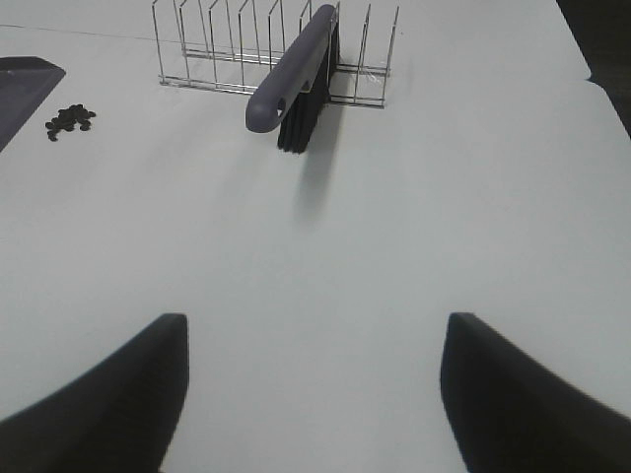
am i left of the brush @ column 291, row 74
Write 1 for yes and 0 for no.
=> 0
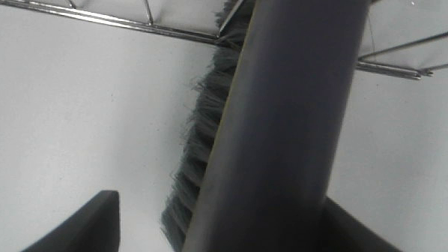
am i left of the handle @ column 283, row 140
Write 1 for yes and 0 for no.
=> 1
